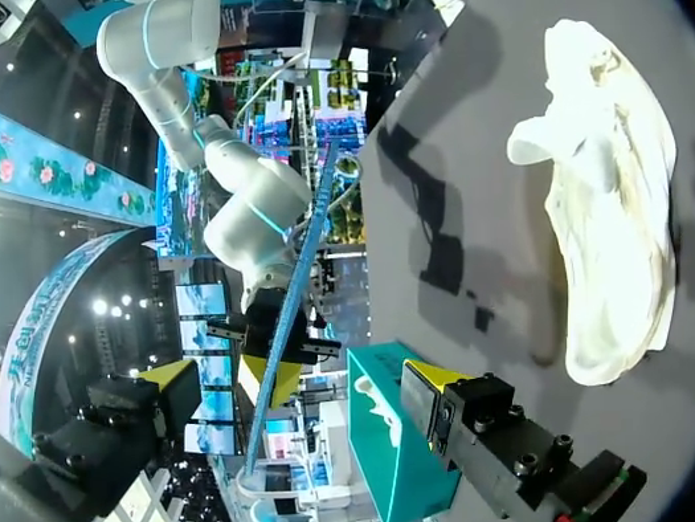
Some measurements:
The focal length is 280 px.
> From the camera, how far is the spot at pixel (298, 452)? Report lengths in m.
5.312 metres.
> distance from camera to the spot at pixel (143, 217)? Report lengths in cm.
Approximately 504.6 centimetres.
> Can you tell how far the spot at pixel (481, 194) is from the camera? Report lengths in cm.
Approximately 37.1 centimetres.
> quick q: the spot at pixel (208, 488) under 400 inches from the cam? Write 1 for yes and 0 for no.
1
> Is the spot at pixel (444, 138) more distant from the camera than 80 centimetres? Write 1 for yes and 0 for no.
0
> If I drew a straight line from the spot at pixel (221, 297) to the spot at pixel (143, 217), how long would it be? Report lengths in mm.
Best guess: 2750 millimetres.
